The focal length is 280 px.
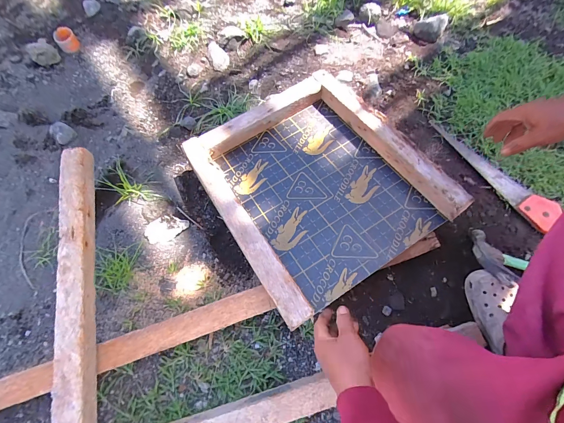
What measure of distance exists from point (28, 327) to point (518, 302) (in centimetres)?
91.7

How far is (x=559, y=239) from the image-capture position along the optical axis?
0.41 m

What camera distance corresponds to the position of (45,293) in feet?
1.97

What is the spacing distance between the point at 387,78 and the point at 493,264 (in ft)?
1.89

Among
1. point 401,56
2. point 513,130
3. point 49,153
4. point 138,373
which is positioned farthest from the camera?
point 401,56

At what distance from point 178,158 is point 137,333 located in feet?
1.55

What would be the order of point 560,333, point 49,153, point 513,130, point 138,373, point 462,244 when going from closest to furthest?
point 560,333 < point 513,130 < point 138,373 < point 462,244 < point 49,153

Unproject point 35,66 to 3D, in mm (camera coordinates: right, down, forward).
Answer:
(-755, -444, 869)

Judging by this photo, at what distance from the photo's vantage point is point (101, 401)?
521mm

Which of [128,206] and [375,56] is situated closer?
[128,206]

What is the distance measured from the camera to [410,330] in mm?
450

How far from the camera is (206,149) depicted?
699 millimetres

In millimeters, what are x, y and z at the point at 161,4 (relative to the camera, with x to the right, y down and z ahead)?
(-409, -703, 963)

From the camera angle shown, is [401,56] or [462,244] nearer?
[462,244]

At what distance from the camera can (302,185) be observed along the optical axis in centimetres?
66.5

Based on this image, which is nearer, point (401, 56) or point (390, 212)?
point (390, 212)

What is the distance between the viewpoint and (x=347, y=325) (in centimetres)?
39.8

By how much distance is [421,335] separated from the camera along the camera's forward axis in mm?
431

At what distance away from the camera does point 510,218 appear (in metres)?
0.65

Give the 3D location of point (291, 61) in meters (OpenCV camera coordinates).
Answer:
(0.031, -0.481, 0.909)

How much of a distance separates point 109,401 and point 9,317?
27.5 centimetres

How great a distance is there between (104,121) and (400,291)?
0.91 m

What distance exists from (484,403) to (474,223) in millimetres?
432
